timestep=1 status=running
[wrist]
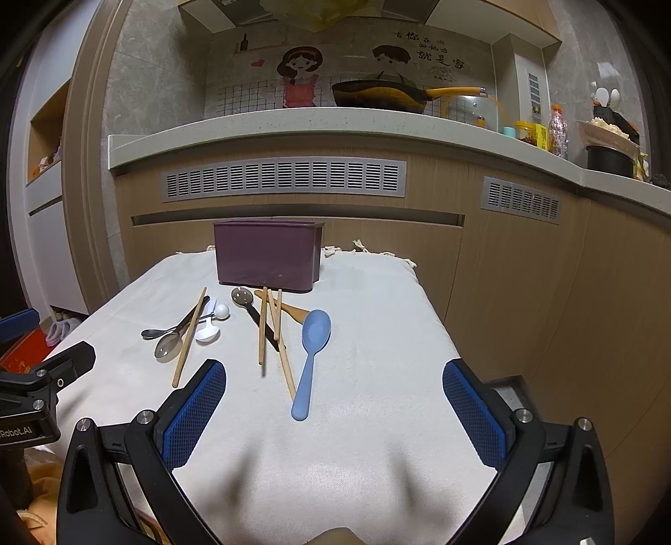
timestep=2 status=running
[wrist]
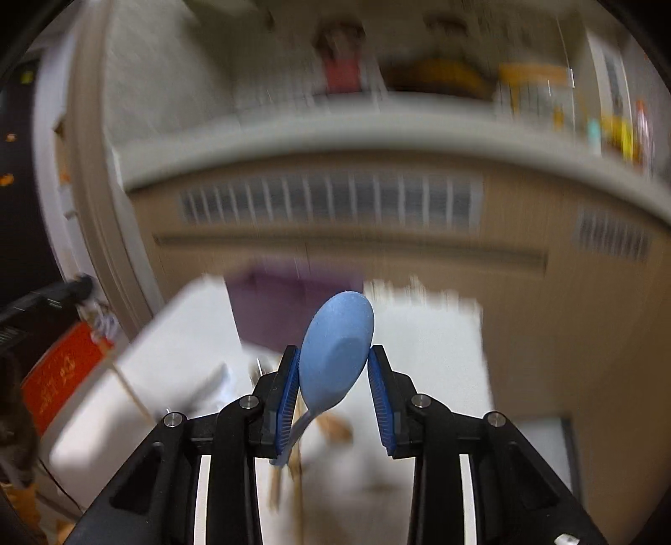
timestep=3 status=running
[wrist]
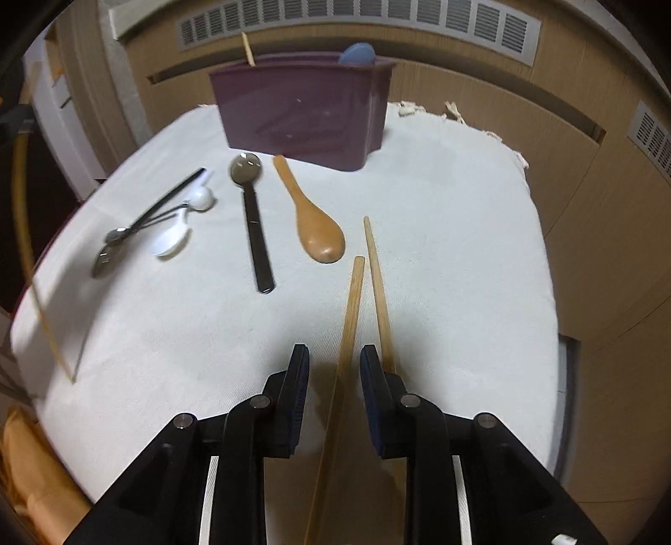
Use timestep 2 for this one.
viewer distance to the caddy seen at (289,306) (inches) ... 11.5
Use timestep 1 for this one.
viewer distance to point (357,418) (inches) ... 8.1
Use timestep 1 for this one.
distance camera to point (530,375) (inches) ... 27.0
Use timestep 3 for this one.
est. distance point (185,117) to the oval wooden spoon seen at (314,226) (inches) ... 17.0
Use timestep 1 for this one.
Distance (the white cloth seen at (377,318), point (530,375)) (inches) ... 30.4
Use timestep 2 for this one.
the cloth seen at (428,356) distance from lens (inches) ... 13.4
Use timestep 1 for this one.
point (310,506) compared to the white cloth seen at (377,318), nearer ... point (310,506)
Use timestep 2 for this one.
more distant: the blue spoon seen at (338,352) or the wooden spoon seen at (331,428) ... wooden spoon
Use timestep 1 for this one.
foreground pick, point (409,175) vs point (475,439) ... point (475,439)
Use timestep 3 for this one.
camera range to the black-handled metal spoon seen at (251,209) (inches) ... 7.8
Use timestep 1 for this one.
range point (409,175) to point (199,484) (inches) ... 23.5
